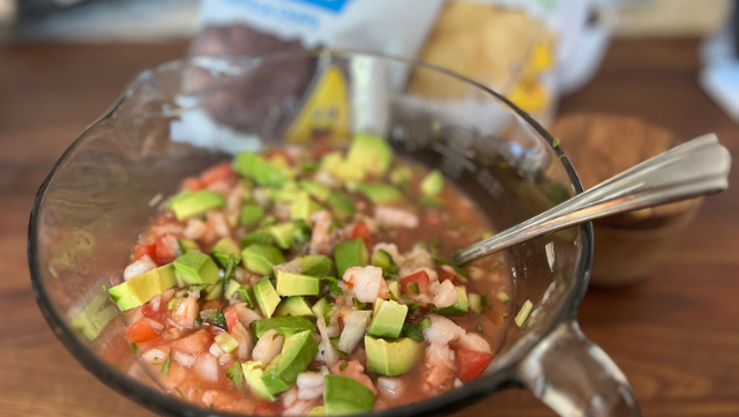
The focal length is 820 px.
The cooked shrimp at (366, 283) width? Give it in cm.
1.5 centimetres
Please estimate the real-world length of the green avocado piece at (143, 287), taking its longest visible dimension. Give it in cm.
2.8 centimetres
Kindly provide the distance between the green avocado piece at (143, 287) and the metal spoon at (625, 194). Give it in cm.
19.6 centimetres
